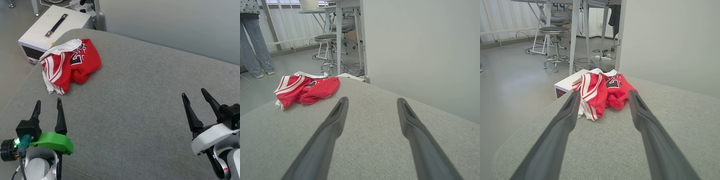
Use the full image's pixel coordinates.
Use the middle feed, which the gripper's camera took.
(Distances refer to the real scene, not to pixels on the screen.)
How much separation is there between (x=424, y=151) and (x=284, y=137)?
0.36 metres

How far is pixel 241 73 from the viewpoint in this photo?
199.8 cm

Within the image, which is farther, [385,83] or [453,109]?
[385,83]

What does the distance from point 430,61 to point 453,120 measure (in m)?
0.29

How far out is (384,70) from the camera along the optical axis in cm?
76.6

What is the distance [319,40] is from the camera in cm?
143.9

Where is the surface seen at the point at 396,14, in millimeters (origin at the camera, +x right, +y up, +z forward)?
(172, 354, 558)

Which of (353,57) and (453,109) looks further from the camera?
(353,57)

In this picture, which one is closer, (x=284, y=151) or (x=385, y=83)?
(x=284, y=151)

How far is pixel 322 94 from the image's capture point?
436 mm

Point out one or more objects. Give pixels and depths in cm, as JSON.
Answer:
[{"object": "garment", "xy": [306, 88], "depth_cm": 44.8}]

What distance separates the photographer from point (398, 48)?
0.62 meters

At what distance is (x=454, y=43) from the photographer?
1.418ft

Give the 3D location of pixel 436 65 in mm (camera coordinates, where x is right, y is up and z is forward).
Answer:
(335, 109, 515)

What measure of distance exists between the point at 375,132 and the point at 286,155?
20.9 centimetres

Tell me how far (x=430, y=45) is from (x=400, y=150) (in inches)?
17.97

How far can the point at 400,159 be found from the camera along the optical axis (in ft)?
0.78

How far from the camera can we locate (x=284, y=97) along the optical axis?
16.05 inches
